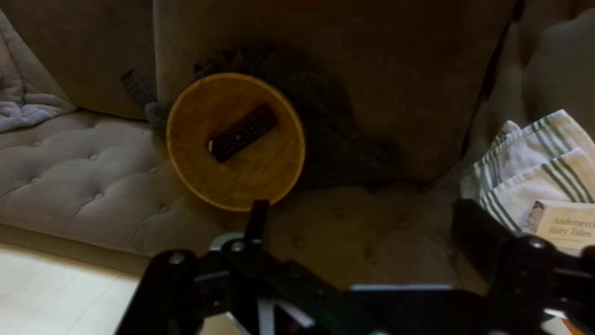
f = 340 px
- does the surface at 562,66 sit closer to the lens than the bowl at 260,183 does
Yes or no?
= Yes.
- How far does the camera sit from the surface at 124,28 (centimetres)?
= 83.2
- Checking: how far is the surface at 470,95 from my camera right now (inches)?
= 30.5
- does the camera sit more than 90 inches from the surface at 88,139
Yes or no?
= No.
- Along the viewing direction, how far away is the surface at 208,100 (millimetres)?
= 726
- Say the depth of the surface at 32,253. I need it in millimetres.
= 812
